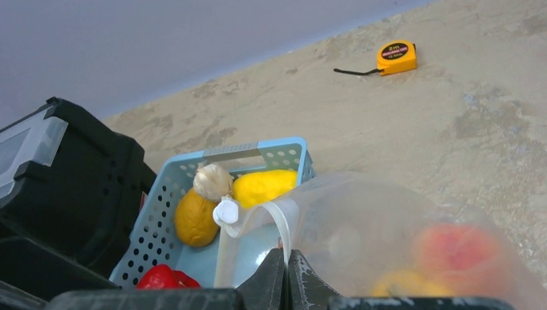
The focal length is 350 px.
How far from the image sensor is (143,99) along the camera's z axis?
82.6 cm

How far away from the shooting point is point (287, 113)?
566 mm

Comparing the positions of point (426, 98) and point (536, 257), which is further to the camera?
point (426, 98)

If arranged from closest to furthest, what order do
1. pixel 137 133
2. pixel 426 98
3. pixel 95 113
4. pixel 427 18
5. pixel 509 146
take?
pixel 509 146 → pixel 426 98 → pixel 427 18 → pixel 137 133 → pixel 95 113

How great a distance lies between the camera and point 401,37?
0.567 m

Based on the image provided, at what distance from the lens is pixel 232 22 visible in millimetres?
678

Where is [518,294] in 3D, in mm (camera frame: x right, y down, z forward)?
(203, 115, 271)

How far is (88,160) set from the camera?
0.415 meters

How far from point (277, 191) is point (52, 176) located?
9.04 inches

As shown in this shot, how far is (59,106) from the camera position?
41.8 cm

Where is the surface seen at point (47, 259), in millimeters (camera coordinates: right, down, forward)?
(-133, 62, 208)

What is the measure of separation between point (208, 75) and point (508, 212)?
612 mm

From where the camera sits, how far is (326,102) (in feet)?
1.783

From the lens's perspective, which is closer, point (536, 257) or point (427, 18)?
point (536, 257)

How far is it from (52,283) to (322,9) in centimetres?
59.5

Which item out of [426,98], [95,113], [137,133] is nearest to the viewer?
[426,98]

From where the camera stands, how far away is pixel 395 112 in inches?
18.47

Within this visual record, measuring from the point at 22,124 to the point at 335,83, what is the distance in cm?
43.0

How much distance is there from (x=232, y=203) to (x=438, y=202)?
0.243m

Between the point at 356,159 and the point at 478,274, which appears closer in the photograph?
the point at 478,274

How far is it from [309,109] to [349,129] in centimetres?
8.9

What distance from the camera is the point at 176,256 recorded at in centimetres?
45.7

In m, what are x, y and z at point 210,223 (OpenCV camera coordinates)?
(-0.078, 0.086, 0.438)
